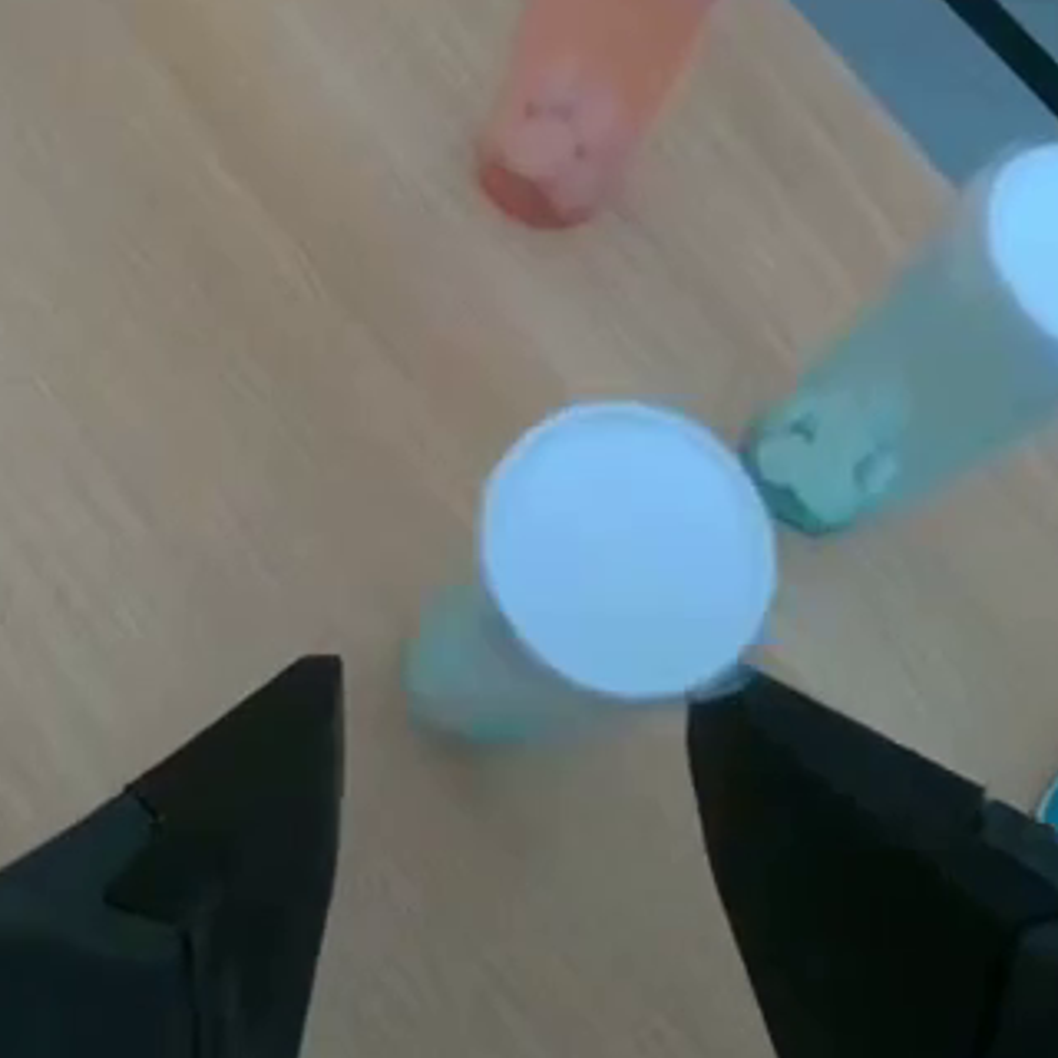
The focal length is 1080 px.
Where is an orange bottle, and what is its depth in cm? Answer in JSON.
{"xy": [613, 14], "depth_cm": 13.3}
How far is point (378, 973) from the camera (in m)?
0.14
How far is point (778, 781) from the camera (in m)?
0.09
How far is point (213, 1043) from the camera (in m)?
0.06
